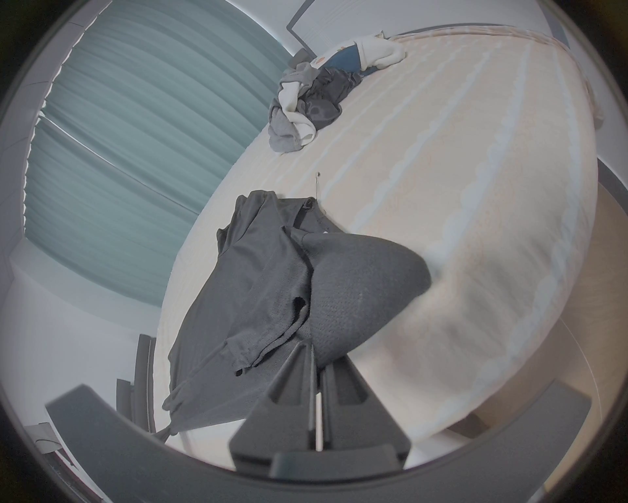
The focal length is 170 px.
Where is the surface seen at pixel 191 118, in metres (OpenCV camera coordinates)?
(-0.975, -1.058, 0.937)

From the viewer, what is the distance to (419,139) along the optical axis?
14.6cm

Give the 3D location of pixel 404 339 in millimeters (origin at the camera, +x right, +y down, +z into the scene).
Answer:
(58, 56, 93)

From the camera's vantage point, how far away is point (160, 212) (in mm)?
1254

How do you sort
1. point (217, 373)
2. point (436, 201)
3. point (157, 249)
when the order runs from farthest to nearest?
point (157, 249) → point (217, 373) → point (436, 201)

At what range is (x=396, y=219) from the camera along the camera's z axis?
0.434 ft

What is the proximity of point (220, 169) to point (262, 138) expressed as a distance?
75.3 cm

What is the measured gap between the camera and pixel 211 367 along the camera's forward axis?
0.634 feet

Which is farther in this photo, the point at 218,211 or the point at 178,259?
the point at 178,259

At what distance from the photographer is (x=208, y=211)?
873 mm

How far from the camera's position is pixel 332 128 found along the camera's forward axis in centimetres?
29.0

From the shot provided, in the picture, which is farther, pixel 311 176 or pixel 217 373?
pixel 311 176

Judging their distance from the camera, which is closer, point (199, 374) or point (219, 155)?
point (199, 374)

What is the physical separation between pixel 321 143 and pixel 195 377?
0.479 m

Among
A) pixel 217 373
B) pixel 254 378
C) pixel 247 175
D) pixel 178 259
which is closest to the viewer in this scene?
pixel 254 378

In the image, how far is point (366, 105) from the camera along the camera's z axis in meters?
0.249

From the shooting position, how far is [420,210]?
12.0 cm

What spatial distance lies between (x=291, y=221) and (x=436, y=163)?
16.3 cm

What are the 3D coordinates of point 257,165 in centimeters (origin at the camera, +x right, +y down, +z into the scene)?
(-19.0, -29.1, 52.2)

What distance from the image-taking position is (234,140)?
1202 millimetres

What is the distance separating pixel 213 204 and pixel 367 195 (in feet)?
3.117

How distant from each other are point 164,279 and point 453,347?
2541 millimetres

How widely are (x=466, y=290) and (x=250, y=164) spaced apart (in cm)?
76.4
